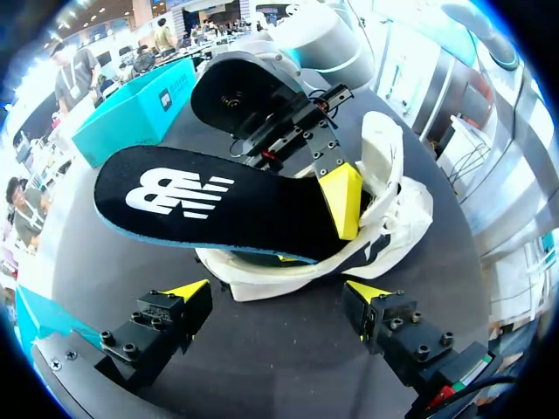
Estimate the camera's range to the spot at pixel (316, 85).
I'd say 19.1 in.
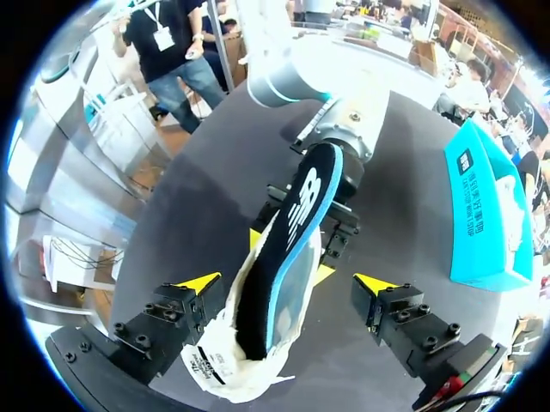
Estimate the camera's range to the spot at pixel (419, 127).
I'd say 15.1 in.
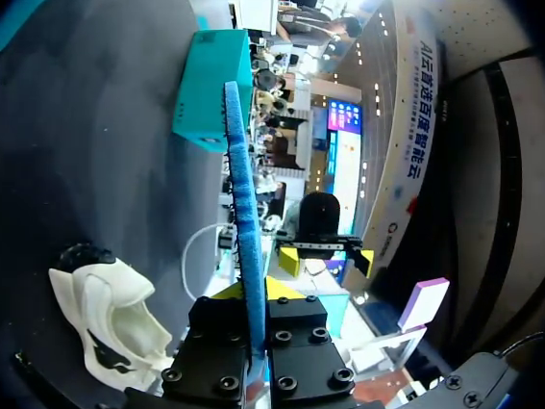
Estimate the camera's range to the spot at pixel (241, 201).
I'd say 2.8 in.
